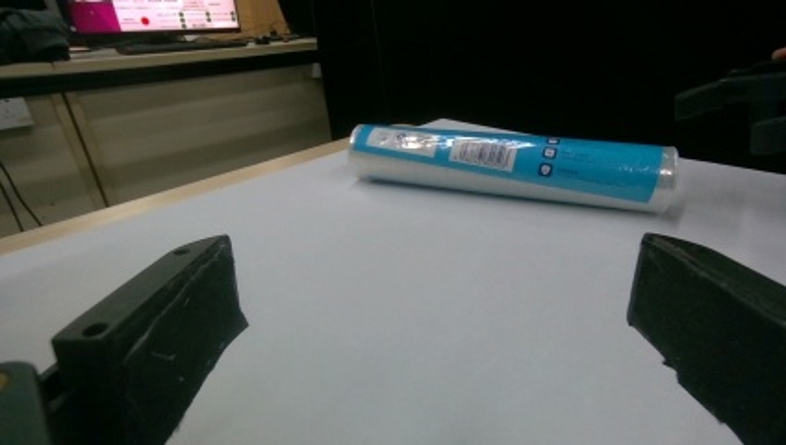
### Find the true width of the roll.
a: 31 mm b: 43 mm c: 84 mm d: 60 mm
d

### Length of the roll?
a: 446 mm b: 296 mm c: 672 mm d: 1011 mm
b

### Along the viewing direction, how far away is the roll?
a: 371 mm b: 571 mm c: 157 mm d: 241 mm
a

